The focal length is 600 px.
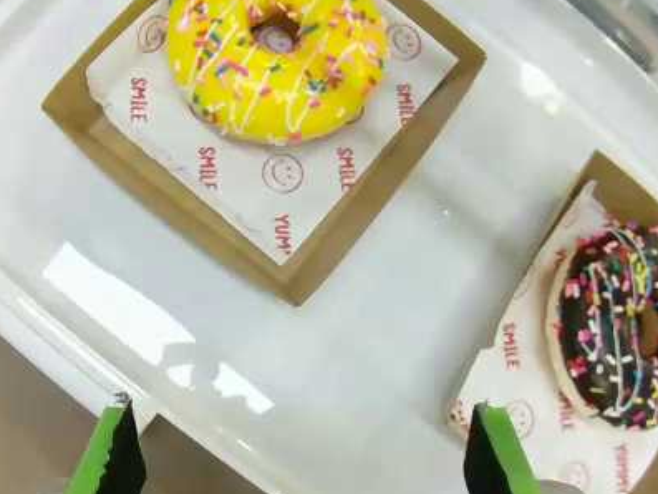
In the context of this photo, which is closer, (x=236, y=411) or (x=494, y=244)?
(x=236, y=411)

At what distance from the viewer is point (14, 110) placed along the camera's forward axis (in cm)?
23.2

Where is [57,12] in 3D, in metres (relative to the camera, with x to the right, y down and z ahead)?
(-0.121, -0.107, 0.239)

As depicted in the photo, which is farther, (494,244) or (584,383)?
(494,244)

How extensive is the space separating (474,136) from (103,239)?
0.17m

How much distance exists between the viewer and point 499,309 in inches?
10.34

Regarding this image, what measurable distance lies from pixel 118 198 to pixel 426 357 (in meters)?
0.15

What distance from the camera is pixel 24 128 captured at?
232mm

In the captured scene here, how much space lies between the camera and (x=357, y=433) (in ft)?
0.79

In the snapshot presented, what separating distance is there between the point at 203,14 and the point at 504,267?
17.1 cm

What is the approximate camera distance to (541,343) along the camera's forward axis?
26.0 cm

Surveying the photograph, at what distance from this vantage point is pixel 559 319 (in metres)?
0.24

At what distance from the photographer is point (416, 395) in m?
0.25

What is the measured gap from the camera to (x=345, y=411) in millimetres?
242

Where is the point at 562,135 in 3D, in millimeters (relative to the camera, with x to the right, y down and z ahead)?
(119, -56, 286)

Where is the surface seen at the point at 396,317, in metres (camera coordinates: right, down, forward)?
(0.029, 0.030, 0.254)

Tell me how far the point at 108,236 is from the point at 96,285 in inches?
0.83

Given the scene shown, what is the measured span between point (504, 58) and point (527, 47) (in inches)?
0.73

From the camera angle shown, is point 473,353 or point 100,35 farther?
point 473,353

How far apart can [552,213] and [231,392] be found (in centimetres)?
17.0

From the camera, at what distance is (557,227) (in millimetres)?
258
